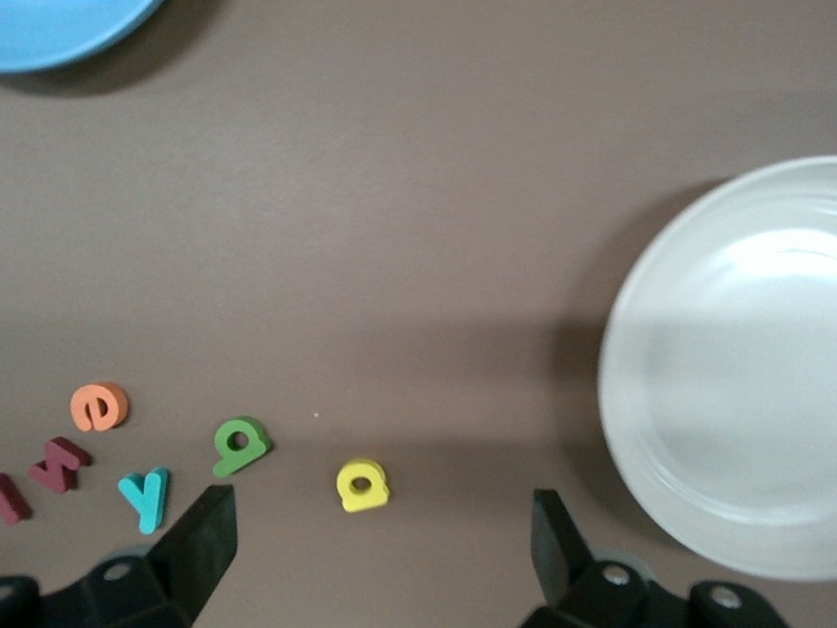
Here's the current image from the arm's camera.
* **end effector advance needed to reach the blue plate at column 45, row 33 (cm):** 9
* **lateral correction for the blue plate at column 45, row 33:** left
